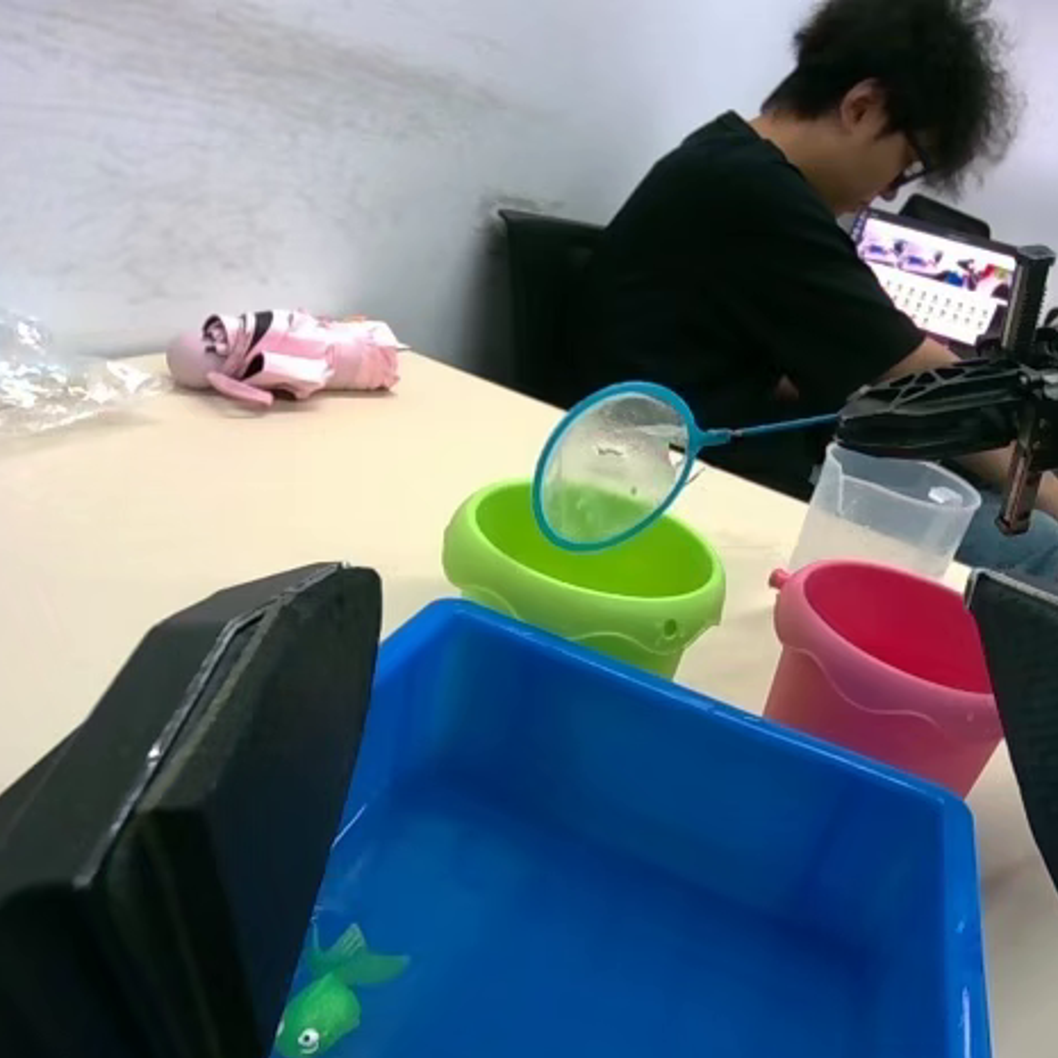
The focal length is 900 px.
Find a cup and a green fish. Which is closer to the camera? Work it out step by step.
Cup: at (635, 601), depth ~ 33.7 cm
Green fish: at (321, 1013), depth ~ 23.1 cm
Compare the depths: 23.1 < 33.7
Answer: green fish
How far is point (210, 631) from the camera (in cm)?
7.1
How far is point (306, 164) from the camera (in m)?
0.897
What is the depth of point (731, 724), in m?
0.301
